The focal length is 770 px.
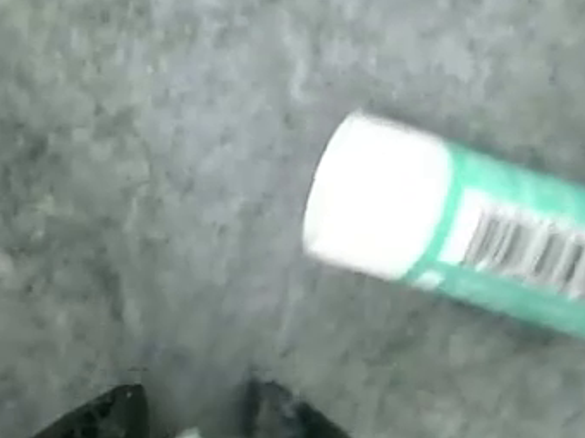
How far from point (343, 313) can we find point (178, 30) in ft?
0.16

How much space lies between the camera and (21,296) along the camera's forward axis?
114 mm

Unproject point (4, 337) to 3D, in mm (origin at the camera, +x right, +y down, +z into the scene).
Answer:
(-44, 18, 115)

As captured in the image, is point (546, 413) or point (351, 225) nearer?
point (351, 225)

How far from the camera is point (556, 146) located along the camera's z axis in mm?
123

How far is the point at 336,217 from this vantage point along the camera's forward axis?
0.340 feet

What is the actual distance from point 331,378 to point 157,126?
0.157 feet

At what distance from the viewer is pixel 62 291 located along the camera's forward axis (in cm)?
11.5

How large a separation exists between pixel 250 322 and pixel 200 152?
0.090 feet

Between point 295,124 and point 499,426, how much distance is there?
0.194 ft

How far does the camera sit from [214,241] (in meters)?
0.12

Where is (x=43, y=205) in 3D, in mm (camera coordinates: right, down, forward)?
(-37, -2, 113)

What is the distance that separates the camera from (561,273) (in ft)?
0.34

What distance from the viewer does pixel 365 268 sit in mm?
109

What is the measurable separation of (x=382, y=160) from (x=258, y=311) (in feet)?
0.11

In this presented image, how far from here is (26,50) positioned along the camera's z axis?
0.363 ft

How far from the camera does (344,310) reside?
122 millimetres

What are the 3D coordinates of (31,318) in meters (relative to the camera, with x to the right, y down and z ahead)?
(-0.040, 0.015, 0.115)

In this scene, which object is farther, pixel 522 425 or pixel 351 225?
pixel 522 425

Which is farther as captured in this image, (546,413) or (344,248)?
(546,413)
